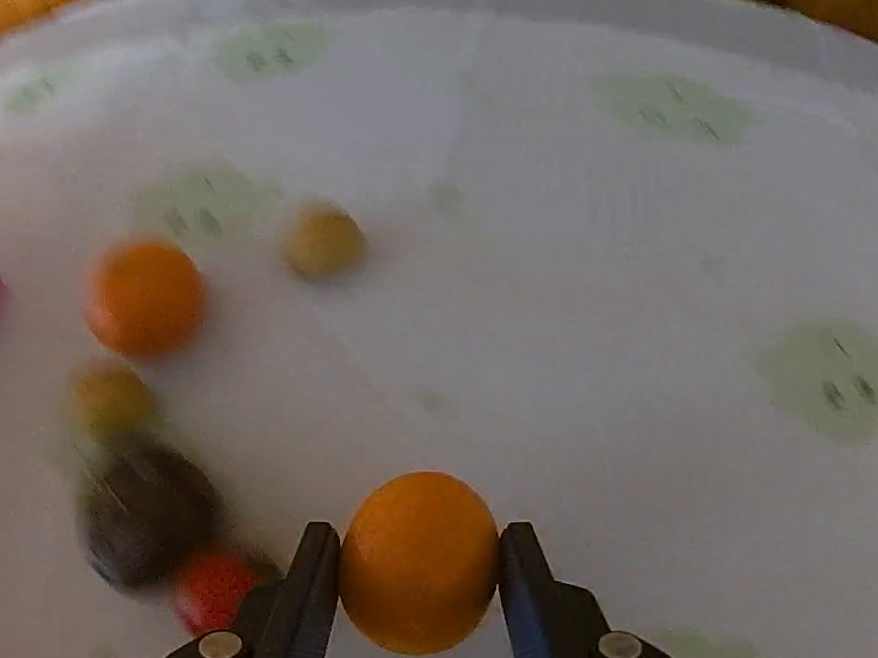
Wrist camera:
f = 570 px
What would you say the width of the orange fruit @ <417, 578> is? In cm, please.
Approx. 3.0 cm.
